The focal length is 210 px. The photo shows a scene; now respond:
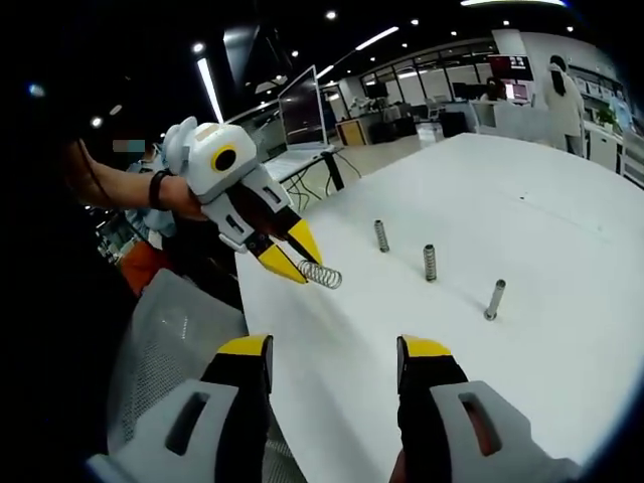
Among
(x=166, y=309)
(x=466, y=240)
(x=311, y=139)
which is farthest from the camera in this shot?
(x=311, y=139)

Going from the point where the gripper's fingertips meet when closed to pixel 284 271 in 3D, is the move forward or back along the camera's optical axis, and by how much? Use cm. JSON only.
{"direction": "forward", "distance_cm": 6.3}

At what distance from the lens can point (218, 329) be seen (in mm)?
291

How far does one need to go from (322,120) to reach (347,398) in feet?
1.866

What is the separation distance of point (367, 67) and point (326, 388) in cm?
692.3

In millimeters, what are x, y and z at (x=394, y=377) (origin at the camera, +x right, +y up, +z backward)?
(67, -138, -185)

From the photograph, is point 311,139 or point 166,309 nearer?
point 166,309

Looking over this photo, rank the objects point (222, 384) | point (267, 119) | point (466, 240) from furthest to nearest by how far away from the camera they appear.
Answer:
point (267, 119) > point (466, 240) > point (222, 384)

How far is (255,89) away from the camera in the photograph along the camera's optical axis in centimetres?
414.8

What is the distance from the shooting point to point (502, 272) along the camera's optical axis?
0.223 meters

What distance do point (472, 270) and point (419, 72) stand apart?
6410mm

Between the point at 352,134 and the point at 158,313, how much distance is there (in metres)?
5.458

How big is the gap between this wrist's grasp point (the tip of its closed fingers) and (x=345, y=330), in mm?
142

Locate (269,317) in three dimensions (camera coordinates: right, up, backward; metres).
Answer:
(-0.100, -0.116, -0.323)

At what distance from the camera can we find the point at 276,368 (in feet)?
0.787

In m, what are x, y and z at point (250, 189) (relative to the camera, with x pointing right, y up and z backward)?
(-0.084, 0.059, -0.206)

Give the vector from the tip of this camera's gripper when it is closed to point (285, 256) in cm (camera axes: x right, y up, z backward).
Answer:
(-4.5, 5.3, -6.7)

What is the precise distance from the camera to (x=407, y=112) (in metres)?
4.438

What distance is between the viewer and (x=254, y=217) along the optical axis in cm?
22.6

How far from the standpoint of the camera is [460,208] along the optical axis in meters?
0.370

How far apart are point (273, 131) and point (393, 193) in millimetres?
6057

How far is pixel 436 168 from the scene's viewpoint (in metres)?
0.567

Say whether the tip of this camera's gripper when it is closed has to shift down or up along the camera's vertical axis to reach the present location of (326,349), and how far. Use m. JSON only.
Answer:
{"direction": "down", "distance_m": 0.067}

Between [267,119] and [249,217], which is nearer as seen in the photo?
[249,217]

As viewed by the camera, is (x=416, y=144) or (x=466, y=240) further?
(x=416, y=144)

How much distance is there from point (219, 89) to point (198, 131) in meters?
5.173

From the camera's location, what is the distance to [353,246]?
15.80 inches
